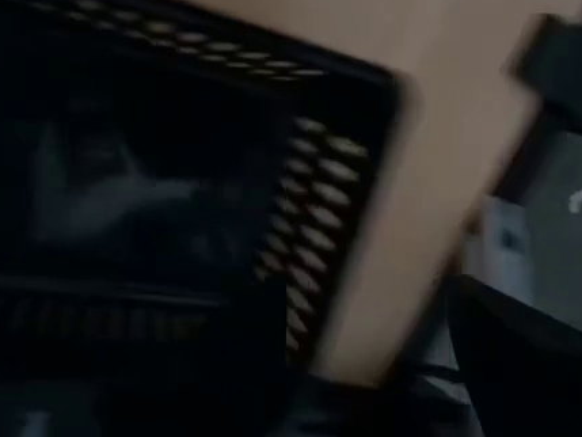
Going straight from point x=297, y=311 to the black basket at x=153, y=186 covers six centimetres.
The black basket at x=153, y=186 sits fourteen centimetres from the camera.
Weighing point x=343, y=319 against point x=560, y=80 for camera distance, the nearer is point x=560, y=80.
From where the picture was taken, point x=297, y=311 is about thirteen centimetres away.
The Euclidean distance from point x=326, y=274 to point x=560, y=80 measures twelve centimetres.
